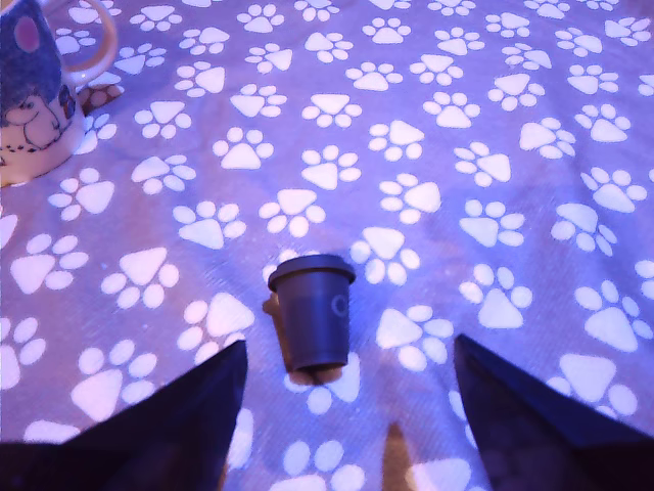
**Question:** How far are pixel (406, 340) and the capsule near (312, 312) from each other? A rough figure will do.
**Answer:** ~4cm

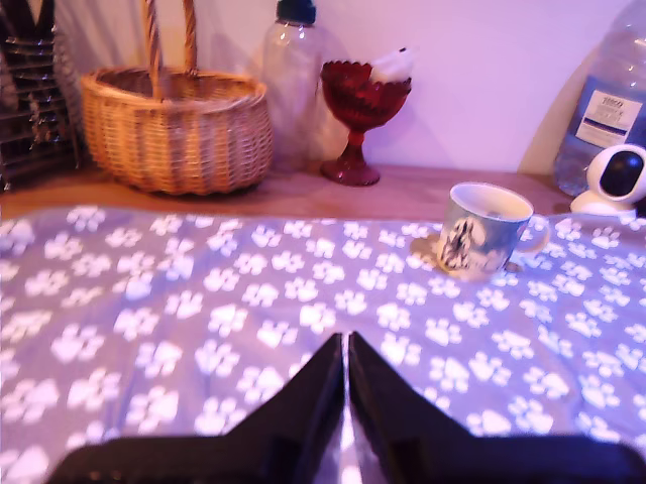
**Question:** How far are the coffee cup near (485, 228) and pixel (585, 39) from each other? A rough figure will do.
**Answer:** ~44cm

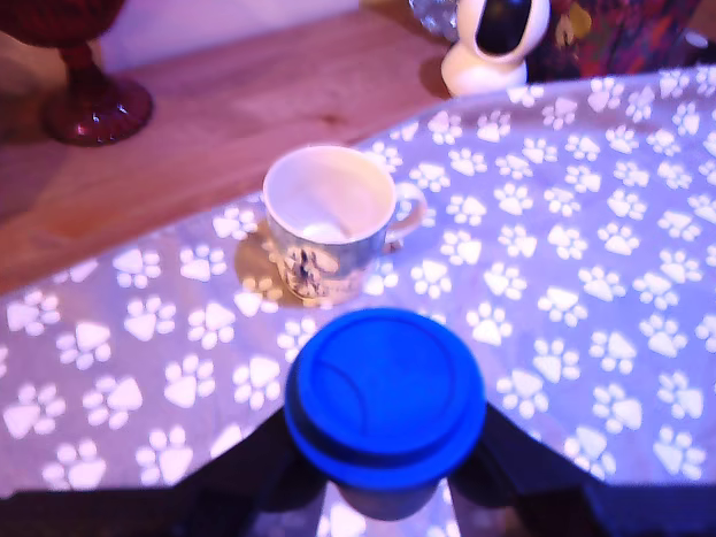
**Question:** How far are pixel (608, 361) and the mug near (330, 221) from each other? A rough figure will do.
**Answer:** ~22cm

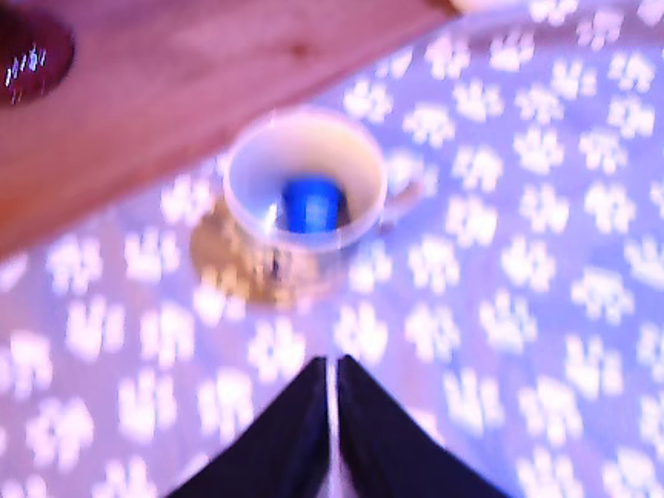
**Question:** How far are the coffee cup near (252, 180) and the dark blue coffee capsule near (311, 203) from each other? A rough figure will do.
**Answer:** ~3cm

